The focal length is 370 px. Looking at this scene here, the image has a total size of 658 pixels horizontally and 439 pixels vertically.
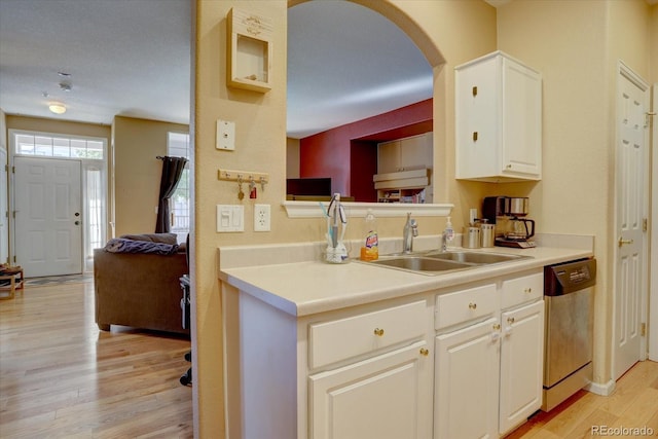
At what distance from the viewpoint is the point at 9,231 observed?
564cm

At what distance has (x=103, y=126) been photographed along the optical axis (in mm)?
6254

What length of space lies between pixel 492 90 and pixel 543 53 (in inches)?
24.0

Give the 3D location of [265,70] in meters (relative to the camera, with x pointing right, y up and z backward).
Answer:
(-0.26, 0.61, -1.52)

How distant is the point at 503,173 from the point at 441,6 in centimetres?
108

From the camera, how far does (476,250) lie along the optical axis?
86.7 inches

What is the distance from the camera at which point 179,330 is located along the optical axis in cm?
319

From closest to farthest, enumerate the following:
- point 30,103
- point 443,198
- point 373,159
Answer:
point 443,198, point 30,103, point 373,159

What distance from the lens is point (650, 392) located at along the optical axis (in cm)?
216

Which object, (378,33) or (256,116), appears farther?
(378,33)

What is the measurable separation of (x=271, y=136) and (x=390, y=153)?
4884mm

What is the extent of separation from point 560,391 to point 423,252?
3.23 ft

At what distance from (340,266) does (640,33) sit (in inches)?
102

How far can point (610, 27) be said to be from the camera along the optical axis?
2123 mm

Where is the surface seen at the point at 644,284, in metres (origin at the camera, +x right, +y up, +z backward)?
(2.16, -0.44, -2.54)

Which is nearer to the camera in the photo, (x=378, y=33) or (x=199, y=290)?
(x=199, y=290)

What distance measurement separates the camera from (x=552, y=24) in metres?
2.34

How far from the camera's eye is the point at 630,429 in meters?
1.80

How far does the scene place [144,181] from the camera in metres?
5.96

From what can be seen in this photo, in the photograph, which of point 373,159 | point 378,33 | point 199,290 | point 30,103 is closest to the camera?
point 199,290

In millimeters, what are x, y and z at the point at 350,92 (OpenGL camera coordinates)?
(265, 1605, -4660)

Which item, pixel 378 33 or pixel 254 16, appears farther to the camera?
pixel 378 33

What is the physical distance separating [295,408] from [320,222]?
0.89 meters
